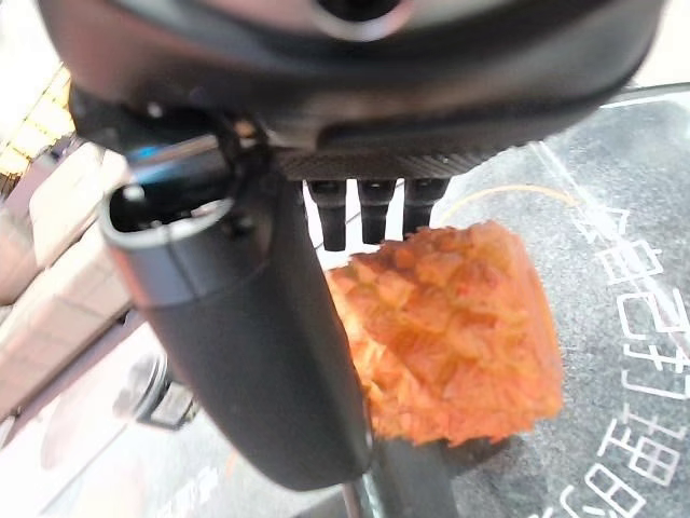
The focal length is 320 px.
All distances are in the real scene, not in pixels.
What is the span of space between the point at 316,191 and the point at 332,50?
69mm

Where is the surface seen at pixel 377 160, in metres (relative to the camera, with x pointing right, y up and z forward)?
(0.007, 0.021, 0.061)

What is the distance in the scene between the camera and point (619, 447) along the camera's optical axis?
100 mm

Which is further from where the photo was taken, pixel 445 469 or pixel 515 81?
pixel 445 469

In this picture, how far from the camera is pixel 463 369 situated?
3.65 inches

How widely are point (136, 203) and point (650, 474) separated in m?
0.149

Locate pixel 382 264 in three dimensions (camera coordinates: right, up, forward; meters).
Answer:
(0.014, 0.001, 0.108)

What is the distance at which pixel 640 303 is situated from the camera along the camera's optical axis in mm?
113

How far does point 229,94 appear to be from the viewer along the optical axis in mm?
44

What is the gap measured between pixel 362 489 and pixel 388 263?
11.2 centimetres

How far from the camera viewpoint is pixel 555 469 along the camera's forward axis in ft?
0.356

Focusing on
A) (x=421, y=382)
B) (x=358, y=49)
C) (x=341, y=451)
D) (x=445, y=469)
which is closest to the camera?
(x=358, y=49)

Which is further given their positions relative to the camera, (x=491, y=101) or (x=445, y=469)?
(x=445, y=469)

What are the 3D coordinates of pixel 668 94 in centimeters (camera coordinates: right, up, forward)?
(14.8, 7.8, 14.0)

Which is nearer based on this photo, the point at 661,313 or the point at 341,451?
the point at 341,451

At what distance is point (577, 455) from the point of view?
0.106 meters

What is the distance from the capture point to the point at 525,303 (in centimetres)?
10.0

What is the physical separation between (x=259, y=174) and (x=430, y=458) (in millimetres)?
139

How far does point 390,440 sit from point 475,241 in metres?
0.103

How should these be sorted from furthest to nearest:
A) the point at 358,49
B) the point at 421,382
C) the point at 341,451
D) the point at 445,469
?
the point at 445,469, the point at 421,382, the point at 341,451, the point at 358,49

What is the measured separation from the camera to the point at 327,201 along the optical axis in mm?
114

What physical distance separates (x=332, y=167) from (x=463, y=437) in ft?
0.279

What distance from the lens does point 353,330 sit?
0.100 meters
